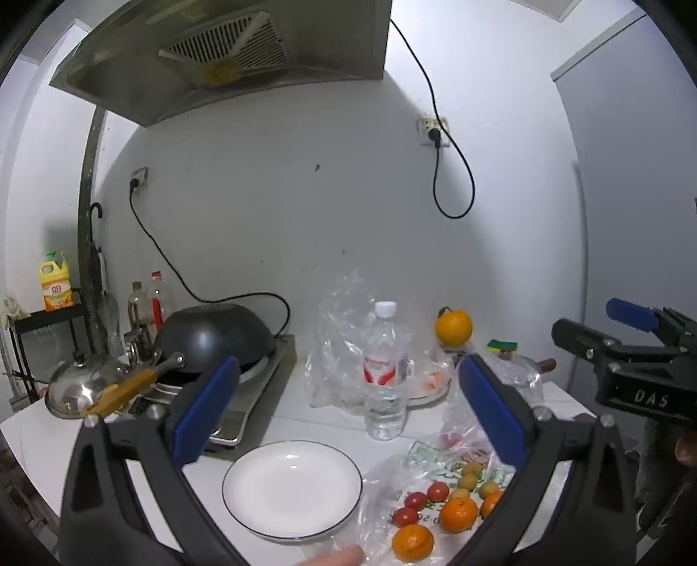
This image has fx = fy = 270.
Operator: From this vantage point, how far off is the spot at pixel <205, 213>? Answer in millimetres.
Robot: About 701 mm
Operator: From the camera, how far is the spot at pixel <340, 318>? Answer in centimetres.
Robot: About 45.8 cm
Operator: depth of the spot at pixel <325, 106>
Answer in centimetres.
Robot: About 65.2 cm
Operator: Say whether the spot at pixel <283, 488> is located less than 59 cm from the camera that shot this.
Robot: Yes
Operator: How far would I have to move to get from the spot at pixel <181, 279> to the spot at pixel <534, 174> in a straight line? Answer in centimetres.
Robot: About 116.2 cm
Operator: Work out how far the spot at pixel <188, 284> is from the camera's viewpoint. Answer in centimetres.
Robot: About 72.8 cm
